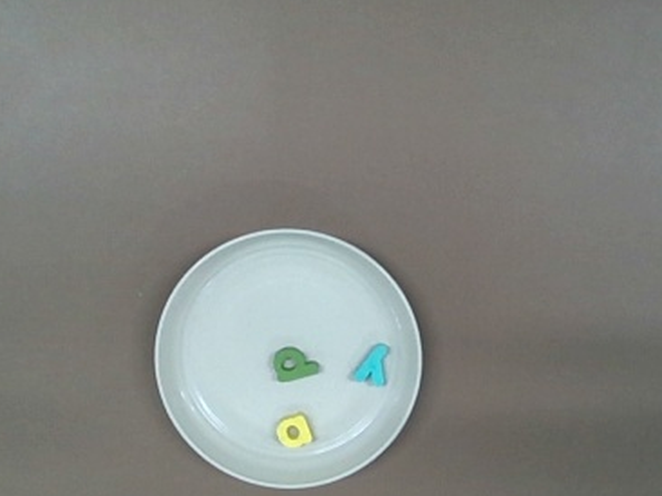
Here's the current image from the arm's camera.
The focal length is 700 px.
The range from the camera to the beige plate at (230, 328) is 533 mm.
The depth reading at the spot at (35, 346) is 544 mm.
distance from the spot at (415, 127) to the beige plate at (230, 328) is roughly 204 mm
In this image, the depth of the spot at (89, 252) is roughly 535 mm.
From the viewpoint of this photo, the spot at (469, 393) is 539 mm away.
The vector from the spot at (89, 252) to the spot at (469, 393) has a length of 312 mm.
